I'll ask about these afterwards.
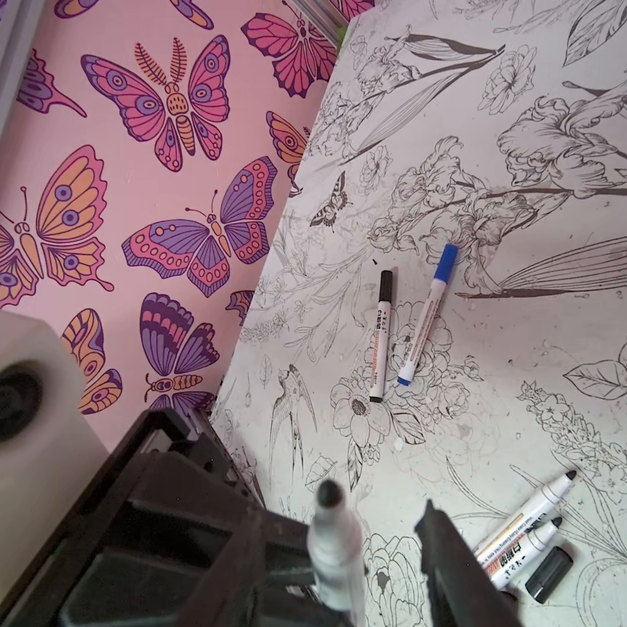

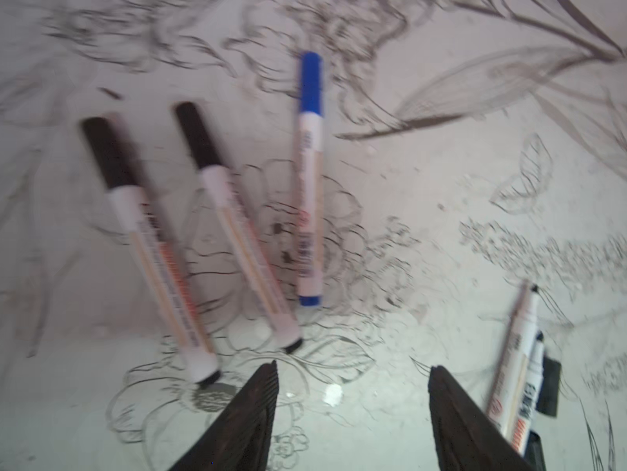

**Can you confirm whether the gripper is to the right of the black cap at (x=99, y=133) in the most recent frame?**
Yes.

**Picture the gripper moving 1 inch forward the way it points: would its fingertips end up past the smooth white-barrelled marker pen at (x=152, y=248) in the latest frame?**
No.

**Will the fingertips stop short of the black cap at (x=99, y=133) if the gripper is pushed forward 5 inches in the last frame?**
No.

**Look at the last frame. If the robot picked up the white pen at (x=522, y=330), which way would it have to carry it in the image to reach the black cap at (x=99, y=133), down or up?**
up

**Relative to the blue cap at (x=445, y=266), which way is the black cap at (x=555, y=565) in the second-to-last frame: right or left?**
right

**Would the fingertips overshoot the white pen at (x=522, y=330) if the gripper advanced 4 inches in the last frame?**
Yes.

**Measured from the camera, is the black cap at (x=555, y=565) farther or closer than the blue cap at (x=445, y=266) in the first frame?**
closer

